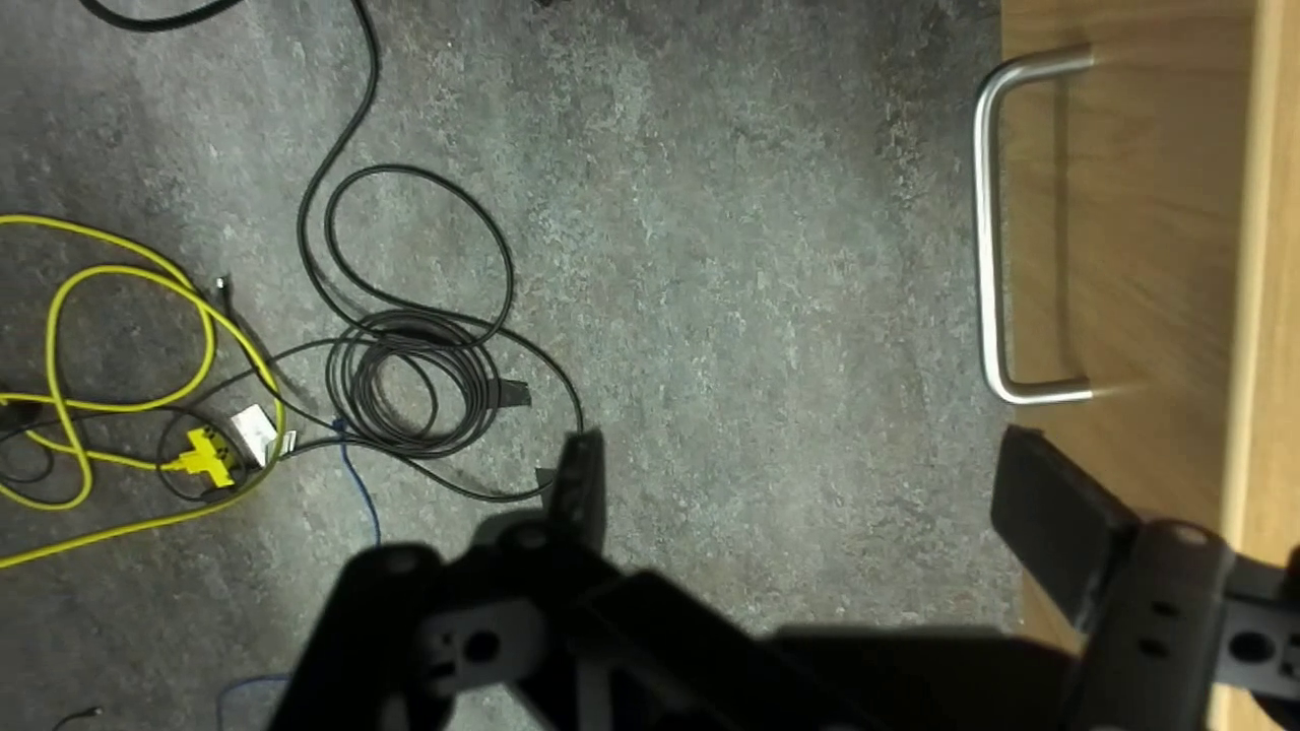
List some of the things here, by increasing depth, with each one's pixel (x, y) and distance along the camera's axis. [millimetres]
- wooden drawer: [1151, 207]; 190 mm
- coiled black cable: [420, 336]; 1117 mm

